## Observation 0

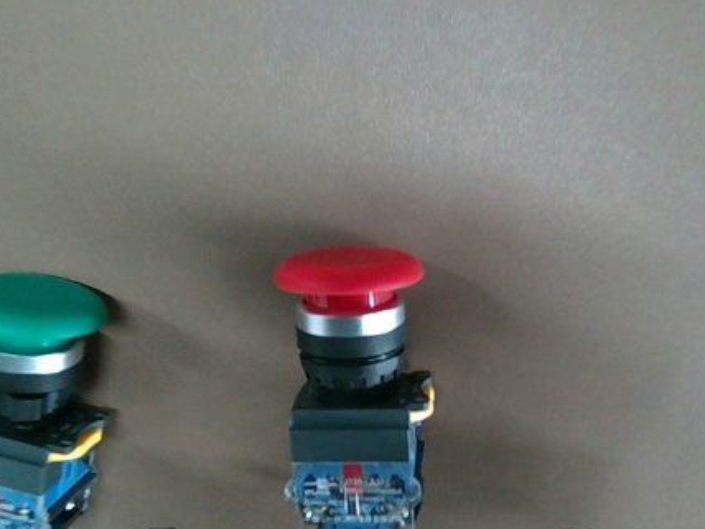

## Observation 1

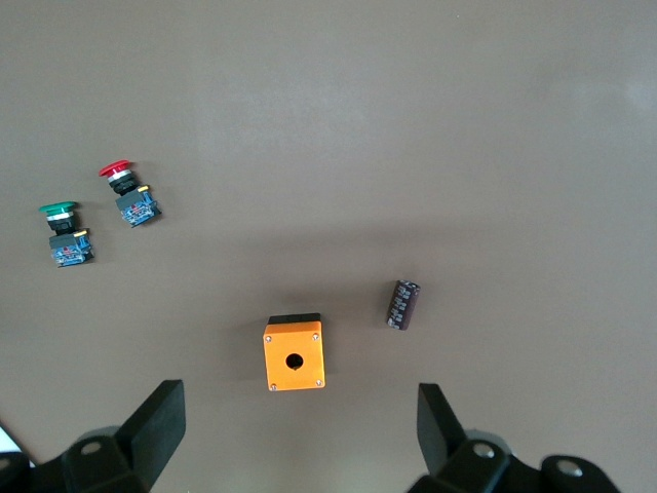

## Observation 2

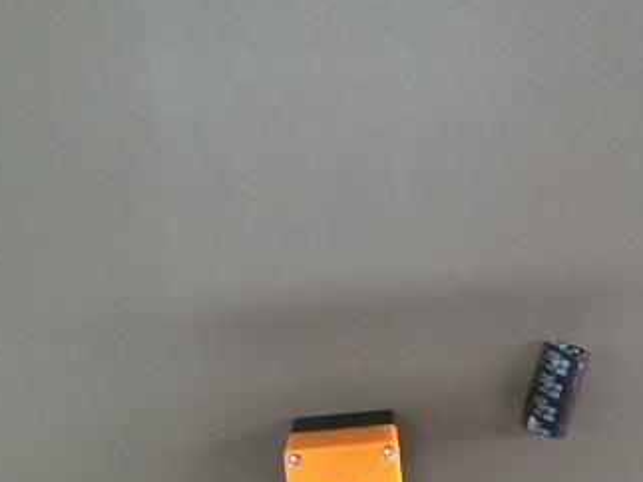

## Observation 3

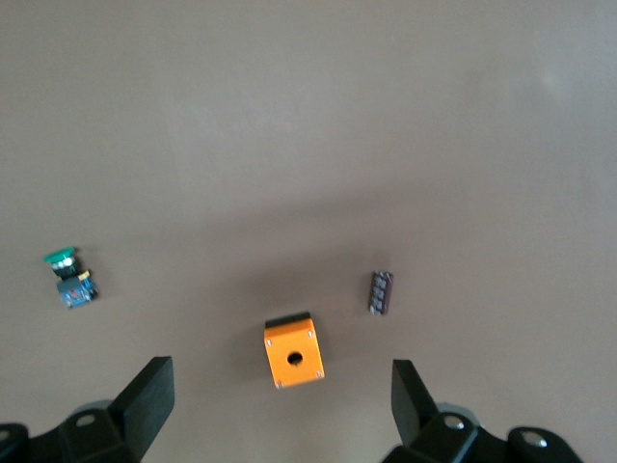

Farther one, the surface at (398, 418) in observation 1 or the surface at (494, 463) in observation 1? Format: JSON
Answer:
{"value": "surface at (398, 418) in observation 1"}
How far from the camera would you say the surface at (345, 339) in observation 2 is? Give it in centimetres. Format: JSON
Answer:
{"value_cm": 53.1}
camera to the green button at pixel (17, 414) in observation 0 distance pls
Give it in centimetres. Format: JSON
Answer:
{"value_cm": 17.7}
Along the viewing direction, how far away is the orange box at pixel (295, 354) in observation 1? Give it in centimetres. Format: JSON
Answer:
{"value_cm": 50.9}
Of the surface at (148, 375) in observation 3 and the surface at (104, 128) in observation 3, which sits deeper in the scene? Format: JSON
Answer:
{"value": "surface at (104, 128) in observation 3"}
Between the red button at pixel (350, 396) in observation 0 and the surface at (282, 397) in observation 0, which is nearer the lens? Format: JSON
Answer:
{"value": "red button at pixel (350, 396) in observation 0"}
